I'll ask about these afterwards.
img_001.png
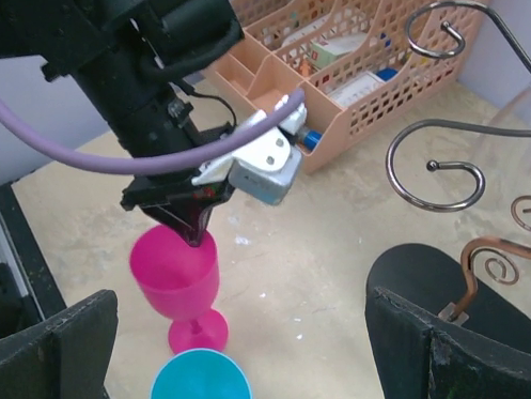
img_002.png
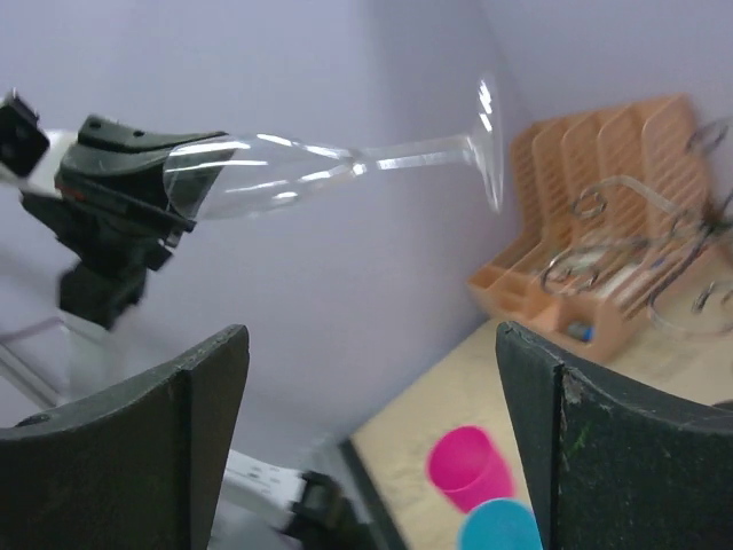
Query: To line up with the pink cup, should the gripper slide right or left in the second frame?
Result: Right
